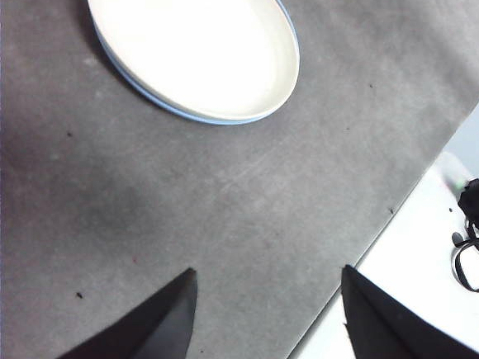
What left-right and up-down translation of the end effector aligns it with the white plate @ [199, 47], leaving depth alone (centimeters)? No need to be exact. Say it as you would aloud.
Seven centimetres left, seven centimetres up.
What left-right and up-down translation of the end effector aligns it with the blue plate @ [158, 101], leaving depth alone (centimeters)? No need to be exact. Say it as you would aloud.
Ten centimetres left, three centimetres up.
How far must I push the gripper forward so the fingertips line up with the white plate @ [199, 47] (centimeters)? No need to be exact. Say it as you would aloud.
Twenty-nine centimetres.
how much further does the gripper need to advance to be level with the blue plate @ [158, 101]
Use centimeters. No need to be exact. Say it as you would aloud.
Twenty-two centimetres.
